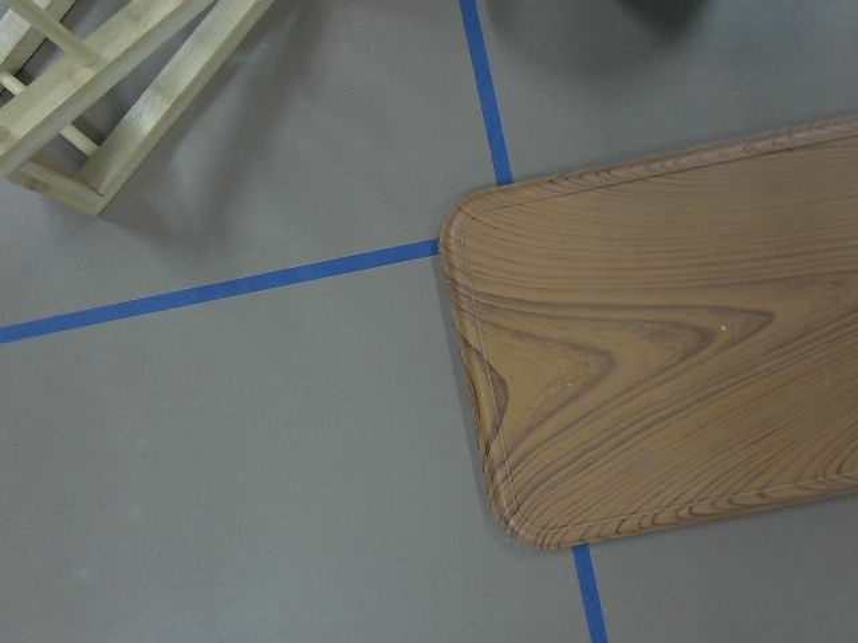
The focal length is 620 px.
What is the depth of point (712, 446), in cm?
35.4
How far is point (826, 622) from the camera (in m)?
0.360
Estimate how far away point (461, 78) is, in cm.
38.1
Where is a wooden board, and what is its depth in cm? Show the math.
Pixel: (657, 311)
Edge pixels: (644, 161), (715, 517)
Apparent span = √((715 − 644)² + (517 − 161)²) = 363 px
Real span ≈ 20.8 cm
Depth = focal length × real span ÷ apparent span = 620 × 20.8 ÷ 363 = 35.5 cm
